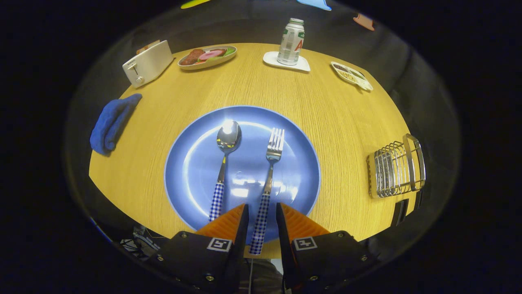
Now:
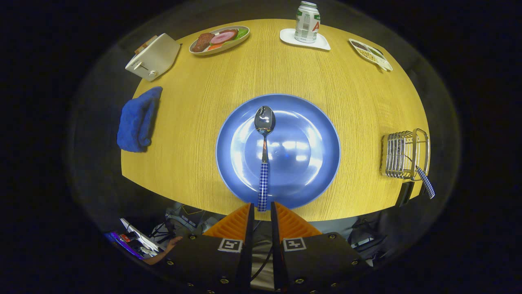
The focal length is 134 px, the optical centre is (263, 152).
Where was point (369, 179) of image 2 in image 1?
[358, 205]
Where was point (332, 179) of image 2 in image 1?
[311, 207]
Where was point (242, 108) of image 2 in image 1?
[205, 118]
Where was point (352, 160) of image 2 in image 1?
[336, 184]
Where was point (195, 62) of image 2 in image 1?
[179, 75]
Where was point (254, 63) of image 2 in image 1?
[231, 81]
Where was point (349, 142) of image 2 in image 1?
[330, 163]
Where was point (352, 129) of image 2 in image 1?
[333, 149]
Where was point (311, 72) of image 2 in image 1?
[288, 92]
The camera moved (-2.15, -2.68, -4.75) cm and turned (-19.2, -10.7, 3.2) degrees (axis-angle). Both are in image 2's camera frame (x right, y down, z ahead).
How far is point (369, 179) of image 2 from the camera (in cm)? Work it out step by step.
In image 1: (358, 205)
Lens distortion: too large to triangulate
Depth: about 20.6 cm
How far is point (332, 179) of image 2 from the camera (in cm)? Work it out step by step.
In image 1: (311, 207)
Lens distortion: too large to triangulate
Depth: about 18.7 cm
